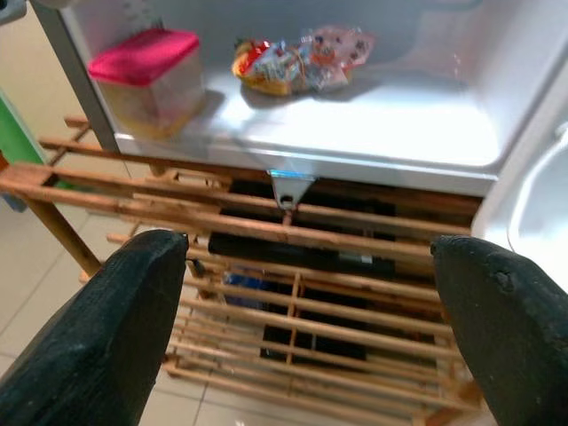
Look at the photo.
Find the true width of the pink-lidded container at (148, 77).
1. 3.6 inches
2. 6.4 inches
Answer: 1. 3.6 inches
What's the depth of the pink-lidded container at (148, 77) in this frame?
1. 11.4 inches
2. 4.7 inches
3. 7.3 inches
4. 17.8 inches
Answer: 1. 11.4 inches
